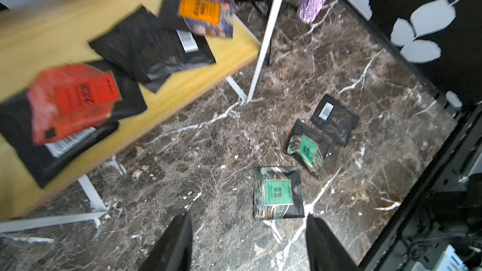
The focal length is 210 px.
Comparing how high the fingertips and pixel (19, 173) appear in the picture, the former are lower.
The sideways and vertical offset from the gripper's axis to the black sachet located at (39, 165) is 18.8 centimetres left and 3.6 centimetres down.
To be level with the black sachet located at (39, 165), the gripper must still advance 7.9 centimetres.
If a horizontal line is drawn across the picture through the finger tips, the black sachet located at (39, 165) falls above it.
